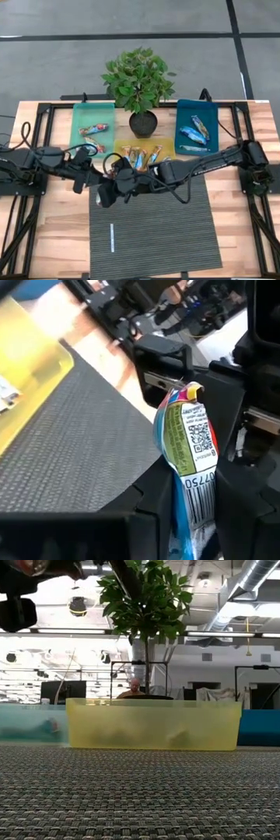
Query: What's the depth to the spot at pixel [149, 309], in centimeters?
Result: Estimated at 57.8 centimetres.
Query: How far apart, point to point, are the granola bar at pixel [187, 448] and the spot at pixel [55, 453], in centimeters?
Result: My estimate is 29.8 centimetres.
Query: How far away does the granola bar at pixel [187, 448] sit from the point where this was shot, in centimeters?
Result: The granola bar at pixel [187, 448] sits about 8.9 centimetres away.
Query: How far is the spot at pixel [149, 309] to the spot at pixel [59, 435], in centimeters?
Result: About 36.8 centimetres.
